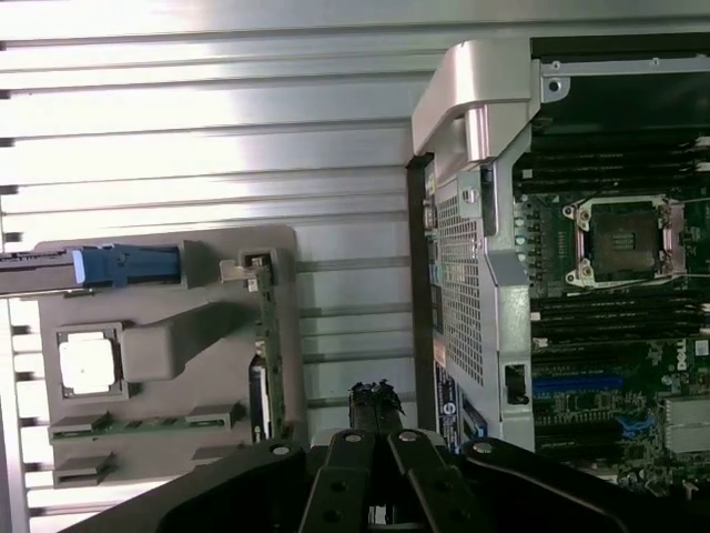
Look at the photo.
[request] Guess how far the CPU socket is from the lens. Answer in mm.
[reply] 363mm or so.
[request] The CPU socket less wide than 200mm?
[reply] yes
